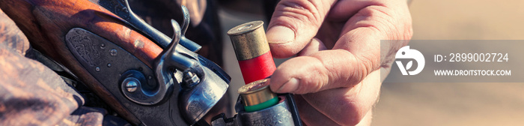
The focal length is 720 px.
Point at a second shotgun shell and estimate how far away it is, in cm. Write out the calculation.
Position in the image: (252, 51)
Endpoints: (244, 23), (260, 79)
Size in pixels = √((260 − 244)² + (79 − 23)²) = 58 px
Real size ≈ 3.4 cm
Distance = focal length × real size ÷ size in pixels = 720 × 3.4 ÷ 58 = 42.2 cm
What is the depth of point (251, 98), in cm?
38.6
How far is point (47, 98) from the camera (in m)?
0.370
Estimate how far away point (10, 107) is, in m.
0.355
